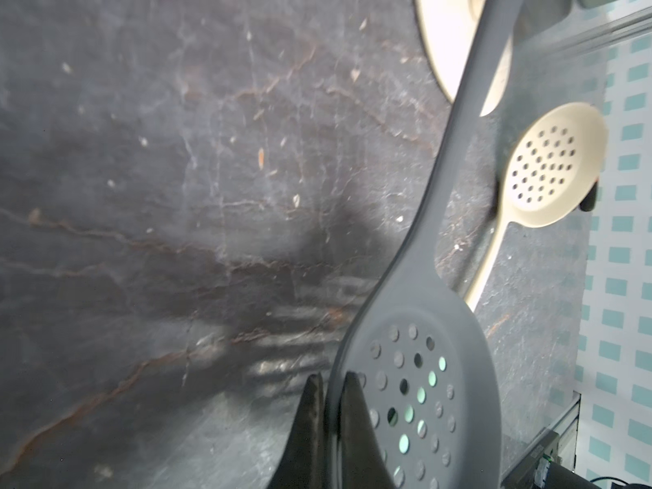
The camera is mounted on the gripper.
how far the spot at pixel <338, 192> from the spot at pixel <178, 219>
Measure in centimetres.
6.9 cm
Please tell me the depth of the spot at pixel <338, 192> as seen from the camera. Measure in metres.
0.130 m
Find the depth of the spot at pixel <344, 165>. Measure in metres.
0.132 m
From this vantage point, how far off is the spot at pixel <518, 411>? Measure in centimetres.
32.0 cm
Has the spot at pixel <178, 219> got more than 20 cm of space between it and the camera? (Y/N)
N
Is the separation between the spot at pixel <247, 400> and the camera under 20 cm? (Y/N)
Y
